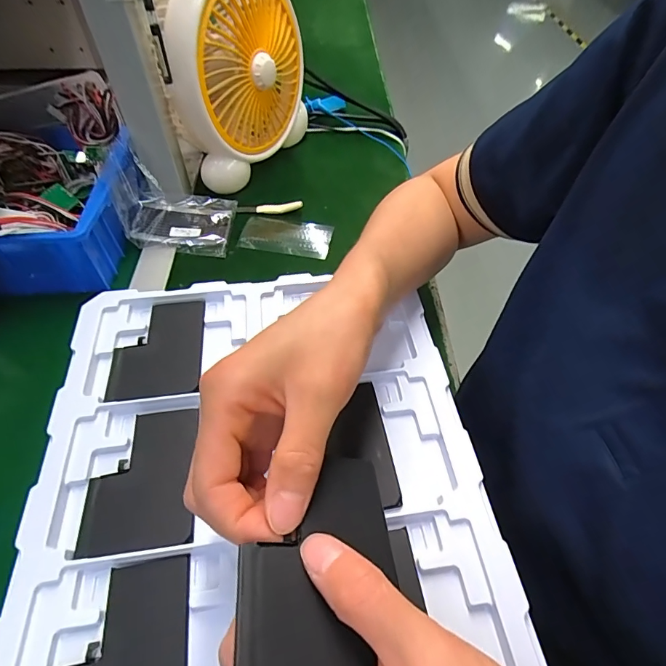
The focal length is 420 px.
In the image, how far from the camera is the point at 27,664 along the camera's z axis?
214 millimetres

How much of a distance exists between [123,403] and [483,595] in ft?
0.849

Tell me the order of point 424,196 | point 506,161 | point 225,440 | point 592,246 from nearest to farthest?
point 225,440 < point 592,246 < point 506,161 < point 424,196

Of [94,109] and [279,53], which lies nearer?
[94,109]

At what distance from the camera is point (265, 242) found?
51.3 cm

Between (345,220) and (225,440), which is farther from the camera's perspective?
(345,220)

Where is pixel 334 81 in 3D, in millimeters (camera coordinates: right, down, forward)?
(2, -510, 850)

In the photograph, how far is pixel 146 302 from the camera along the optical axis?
0.357 m

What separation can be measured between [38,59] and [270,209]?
31.3 cm

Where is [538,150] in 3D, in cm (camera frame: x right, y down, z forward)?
(13.7, -12.1, 27.9)

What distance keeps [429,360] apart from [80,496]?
25.3 cm

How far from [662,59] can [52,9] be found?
56.5cm

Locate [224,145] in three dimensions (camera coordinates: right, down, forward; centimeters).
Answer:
(-13.3, -23.0, 51.5)

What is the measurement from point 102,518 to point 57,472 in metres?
0.045

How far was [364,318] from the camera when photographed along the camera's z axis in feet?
0.667

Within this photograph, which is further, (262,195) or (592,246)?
(262,195)

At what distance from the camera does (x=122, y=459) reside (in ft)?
0.918

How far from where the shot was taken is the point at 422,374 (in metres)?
0.315

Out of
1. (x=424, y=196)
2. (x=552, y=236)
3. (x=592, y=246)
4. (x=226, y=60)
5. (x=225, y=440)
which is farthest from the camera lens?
(x=226, y=60)

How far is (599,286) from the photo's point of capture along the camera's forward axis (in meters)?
0.217

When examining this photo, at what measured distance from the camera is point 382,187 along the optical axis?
1.935 feet

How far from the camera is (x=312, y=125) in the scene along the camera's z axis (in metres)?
0.660

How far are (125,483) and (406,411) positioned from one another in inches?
7.63
